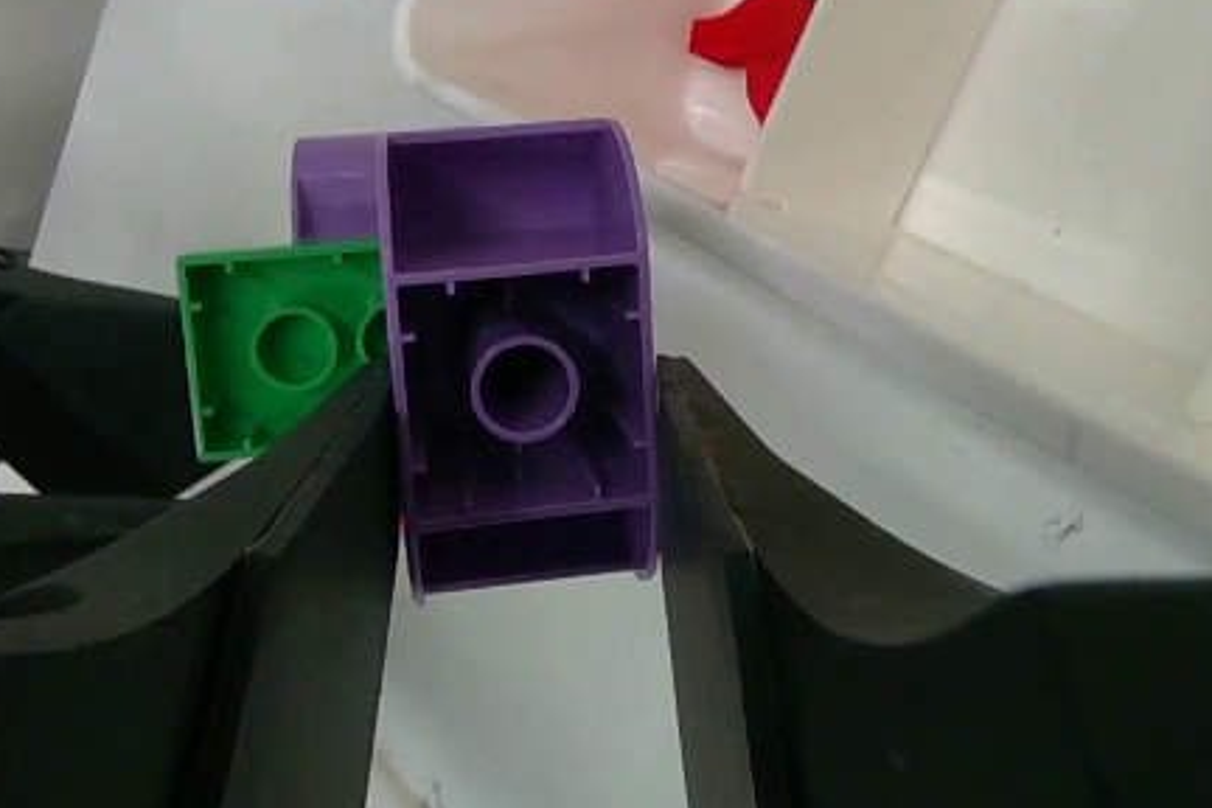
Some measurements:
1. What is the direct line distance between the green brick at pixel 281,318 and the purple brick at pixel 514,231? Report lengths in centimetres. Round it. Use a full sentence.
As the crow flies, the green brick at pixel 281,318 to the purple brick at pixel 514,231 is 4 cm.
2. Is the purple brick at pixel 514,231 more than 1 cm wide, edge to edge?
Yes.
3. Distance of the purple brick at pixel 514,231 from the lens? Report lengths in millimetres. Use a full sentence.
Along the camera's viewing axis, the purple brick at pixel 514,231 is 147 mm out.
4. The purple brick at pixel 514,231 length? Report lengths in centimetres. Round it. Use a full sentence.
Lengthwise, the purple brick at pixel 514,231 comes in at around 6 cm.
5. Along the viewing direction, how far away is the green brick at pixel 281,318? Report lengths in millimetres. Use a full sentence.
The green brick at pixel 281,318 lies at roughly 165 mm from the camera.
